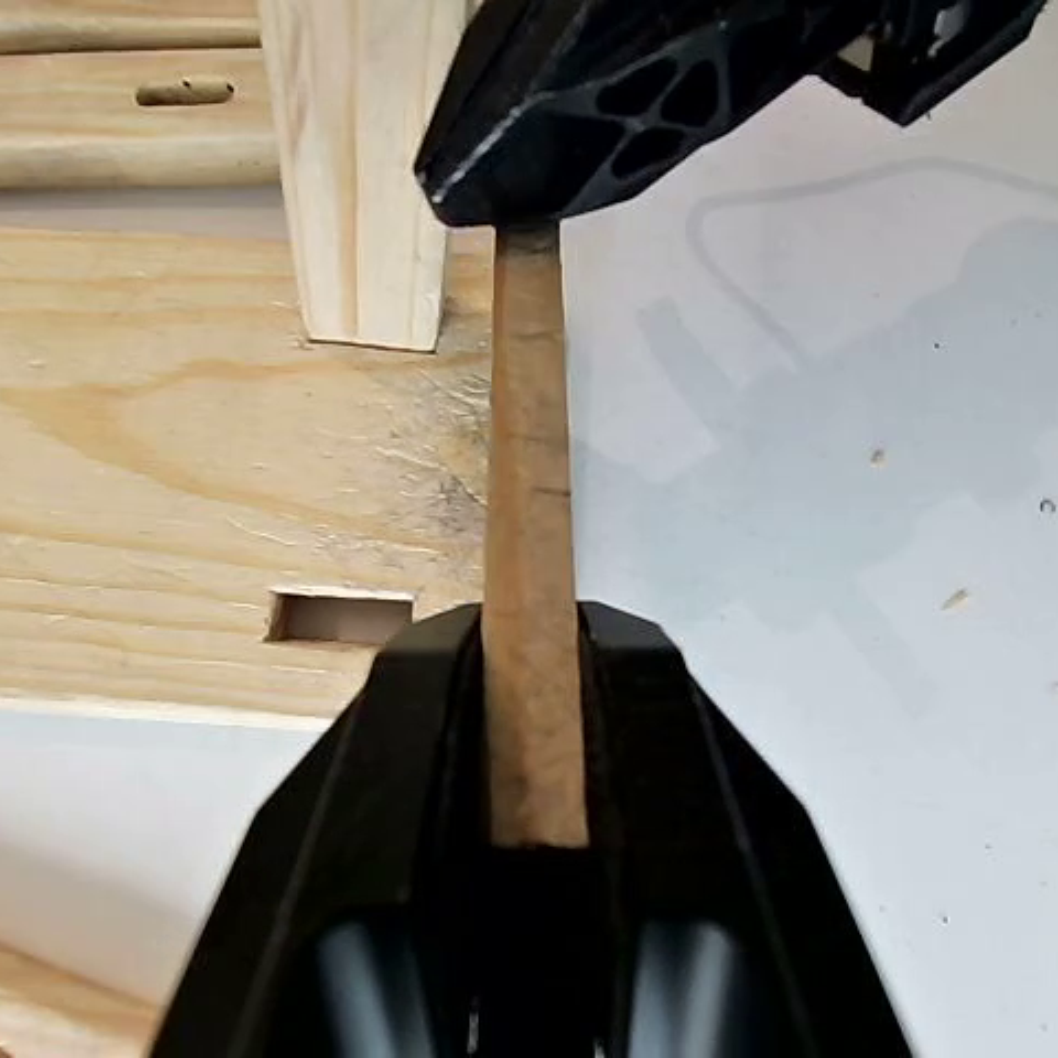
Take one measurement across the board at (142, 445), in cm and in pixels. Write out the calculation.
Physical size ≈ 13.2 cm
Edge pixels: (136, 712), (148, 236)
Apparent size = √((148 - 136)² + (712 - 236)²) = 476 px
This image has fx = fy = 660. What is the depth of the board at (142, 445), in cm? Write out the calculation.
Distance = focal length × physical size / apparent size = 660 × 13.2 / 476 = 18.3 cm
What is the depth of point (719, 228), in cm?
21.6
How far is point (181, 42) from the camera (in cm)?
21.4
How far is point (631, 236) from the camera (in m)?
0.216
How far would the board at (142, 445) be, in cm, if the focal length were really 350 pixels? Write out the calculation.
Distance = focal length × physical size / apparent size = 350 × 13.2 / 476 = 9.7 cm
